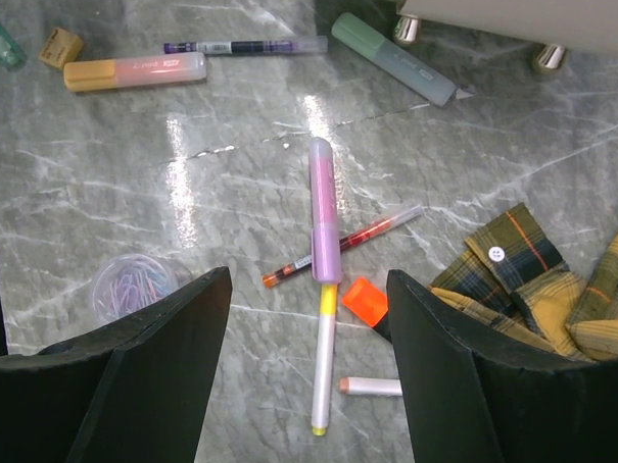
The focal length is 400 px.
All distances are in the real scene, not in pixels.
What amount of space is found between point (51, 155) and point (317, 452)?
0.330m

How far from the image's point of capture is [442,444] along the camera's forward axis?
0.080 metres

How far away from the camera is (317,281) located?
330mm

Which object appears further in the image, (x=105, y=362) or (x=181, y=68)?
(x=181, y=68)

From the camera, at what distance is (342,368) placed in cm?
32.2

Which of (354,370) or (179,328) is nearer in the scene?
(179,328)

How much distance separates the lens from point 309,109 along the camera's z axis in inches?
13.66

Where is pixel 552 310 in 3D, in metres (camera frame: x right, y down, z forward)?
(0.193, 0.063, 0.311)

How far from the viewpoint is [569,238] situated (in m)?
0.332

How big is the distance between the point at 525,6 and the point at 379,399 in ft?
0.972

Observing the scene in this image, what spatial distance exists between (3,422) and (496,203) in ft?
1.150

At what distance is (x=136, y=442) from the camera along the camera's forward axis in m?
0.078

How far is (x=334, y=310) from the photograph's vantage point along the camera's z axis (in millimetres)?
320

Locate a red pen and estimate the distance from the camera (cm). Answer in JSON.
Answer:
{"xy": [388, 226], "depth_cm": 32.9}

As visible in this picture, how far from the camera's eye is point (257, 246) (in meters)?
0.334

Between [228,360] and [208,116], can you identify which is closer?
[228,360]

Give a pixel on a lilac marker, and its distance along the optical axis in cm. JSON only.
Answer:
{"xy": [325, 221], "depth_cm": 31.0}

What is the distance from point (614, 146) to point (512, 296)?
170 mm

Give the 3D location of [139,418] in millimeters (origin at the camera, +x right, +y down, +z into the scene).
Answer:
(-33, 37, 79)
